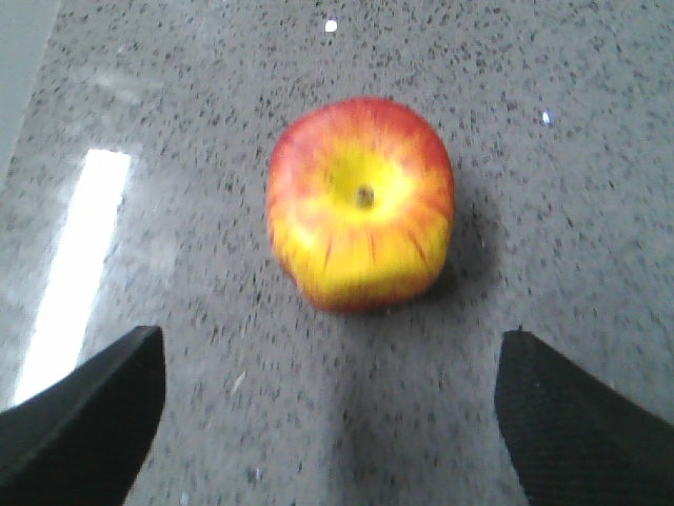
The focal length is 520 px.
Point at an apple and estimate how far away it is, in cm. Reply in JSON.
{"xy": [361, 185], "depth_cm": 16.4}
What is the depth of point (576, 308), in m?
0.22
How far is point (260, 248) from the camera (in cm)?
22.3
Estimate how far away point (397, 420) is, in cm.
20.8
